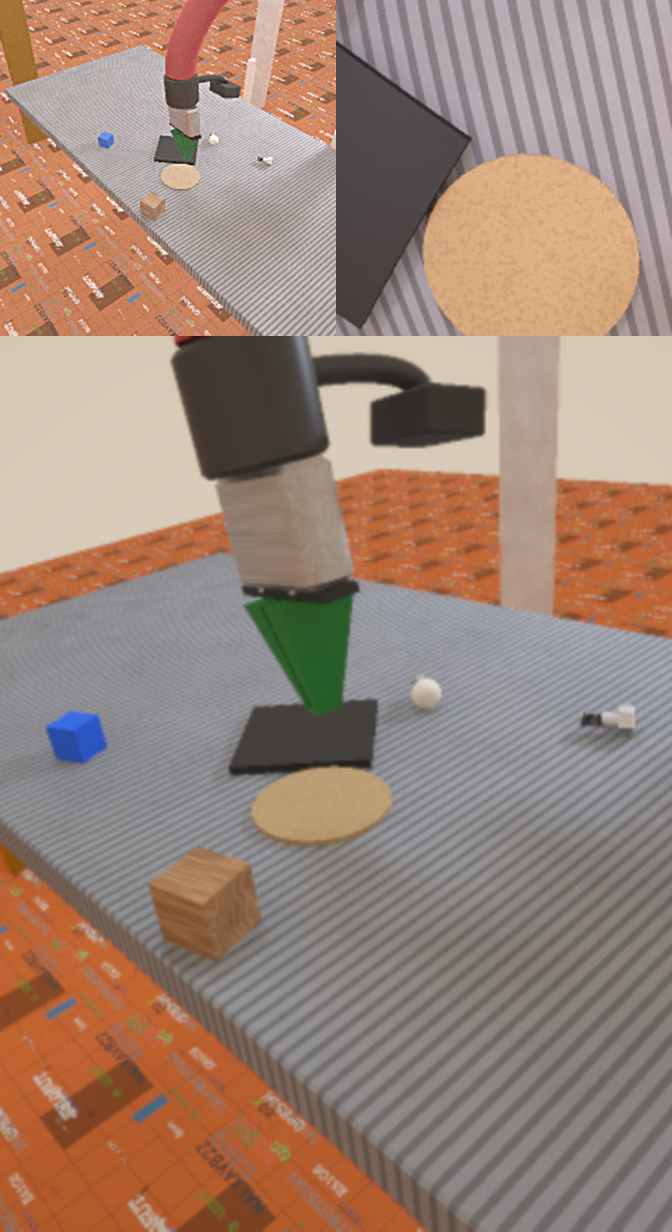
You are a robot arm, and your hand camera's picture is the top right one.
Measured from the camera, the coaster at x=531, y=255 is 21.4 cm away.
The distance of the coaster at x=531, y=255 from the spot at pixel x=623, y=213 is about 4.1 cm.
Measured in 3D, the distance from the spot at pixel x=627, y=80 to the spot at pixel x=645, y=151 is 2.9 cm.
